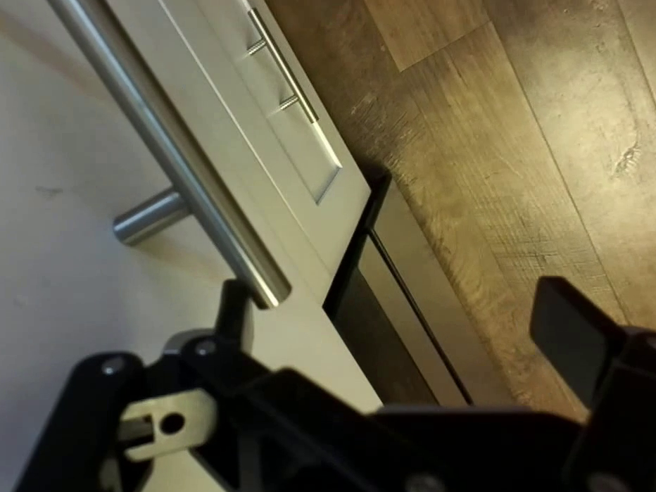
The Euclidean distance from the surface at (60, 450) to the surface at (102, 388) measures 0.6 in.
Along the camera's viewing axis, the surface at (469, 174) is 38.4 in out.
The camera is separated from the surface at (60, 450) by 3.2 in.
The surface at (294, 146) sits 26.2 in from the camera.
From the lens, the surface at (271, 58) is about 28.1 in away.
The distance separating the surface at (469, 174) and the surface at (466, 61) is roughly 7.9 in.
